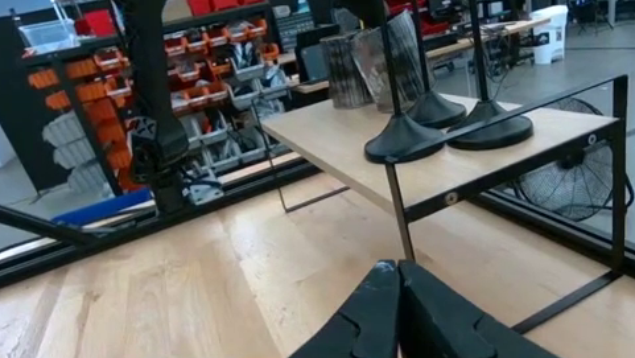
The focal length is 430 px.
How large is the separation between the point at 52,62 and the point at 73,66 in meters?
0.098

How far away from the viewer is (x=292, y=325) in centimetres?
41.7

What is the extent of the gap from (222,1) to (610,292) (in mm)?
2262

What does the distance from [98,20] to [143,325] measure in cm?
239.6

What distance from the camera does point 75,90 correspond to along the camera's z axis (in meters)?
2.512

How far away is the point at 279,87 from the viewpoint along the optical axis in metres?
2.362

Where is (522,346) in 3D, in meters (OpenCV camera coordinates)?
(0.029, 0.024, 0.057)

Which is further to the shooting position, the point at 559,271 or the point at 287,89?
the point at 287,89

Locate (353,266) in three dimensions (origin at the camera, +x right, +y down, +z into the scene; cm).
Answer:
(4.2, 10.1, 48.6)

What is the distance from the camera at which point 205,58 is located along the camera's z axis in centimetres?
230.9

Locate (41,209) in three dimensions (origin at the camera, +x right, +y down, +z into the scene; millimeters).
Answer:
(-2149, 243, 3475)

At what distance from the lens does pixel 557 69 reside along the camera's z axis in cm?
413.1

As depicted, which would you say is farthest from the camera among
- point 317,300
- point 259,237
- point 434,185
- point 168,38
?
point 168,38

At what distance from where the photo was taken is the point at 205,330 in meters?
0.446

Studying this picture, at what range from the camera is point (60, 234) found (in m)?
0.690

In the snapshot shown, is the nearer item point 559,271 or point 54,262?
point 559,271

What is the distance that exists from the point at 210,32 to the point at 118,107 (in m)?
0.754

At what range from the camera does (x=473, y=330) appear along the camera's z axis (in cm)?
6.3

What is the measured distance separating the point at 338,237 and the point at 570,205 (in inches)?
64.70

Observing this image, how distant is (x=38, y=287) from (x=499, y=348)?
746 millimetres

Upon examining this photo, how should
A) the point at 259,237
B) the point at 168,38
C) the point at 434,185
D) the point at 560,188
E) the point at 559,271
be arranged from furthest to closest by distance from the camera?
1. the point at 168,38
2. the point at 560,188
3. the point at 259,237
4. the point at 559,271
5. the point at 434,185

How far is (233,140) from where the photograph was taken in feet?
7.962
